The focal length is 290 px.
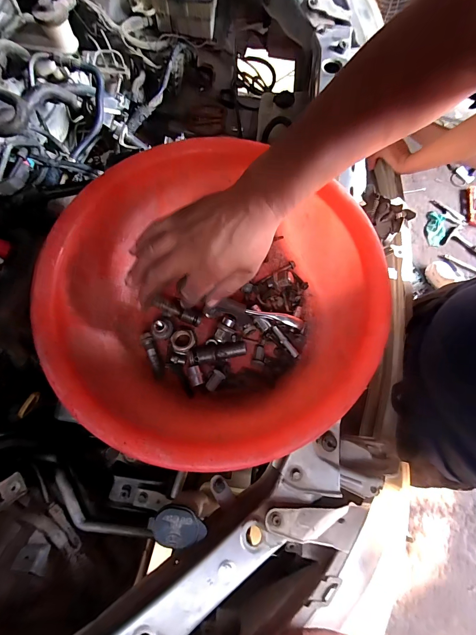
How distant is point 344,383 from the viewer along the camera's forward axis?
290mm

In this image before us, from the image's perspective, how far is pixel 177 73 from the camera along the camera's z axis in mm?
701

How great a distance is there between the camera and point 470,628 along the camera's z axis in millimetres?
1103

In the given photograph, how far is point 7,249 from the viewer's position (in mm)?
370

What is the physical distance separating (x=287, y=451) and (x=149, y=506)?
1.030 feet

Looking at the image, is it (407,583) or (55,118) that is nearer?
(55,118)

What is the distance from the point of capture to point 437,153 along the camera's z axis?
60.8 cm

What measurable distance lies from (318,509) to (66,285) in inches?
15.32

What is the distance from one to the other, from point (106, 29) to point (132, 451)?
86.1 cm

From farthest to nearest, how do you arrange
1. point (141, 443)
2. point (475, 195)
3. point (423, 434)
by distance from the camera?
1. point (475, 195)
2. point (423, 434)
3. point (141, 443)

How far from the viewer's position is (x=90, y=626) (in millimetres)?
300

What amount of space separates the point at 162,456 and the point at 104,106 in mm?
631

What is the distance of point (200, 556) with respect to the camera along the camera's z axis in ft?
1.03

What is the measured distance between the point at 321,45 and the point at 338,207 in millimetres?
458

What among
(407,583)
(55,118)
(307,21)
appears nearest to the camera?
(307,21)

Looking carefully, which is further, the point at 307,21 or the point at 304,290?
the point at 307,21

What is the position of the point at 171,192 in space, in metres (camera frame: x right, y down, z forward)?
(-0.088, -0.166, 0.385)

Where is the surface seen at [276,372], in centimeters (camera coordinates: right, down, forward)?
(5.1, 7.2, 38.5)

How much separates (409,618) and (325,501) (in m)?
1.34

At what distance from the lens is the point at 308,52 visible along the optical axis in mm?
592

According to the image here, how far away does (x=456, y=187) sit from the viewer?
1649 millimetres

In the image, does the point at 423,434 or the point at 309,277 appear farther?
the point at 423,434

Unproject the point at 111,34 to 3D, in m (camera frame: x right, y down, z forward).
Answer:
(-0.276, -0.621, 0.638)
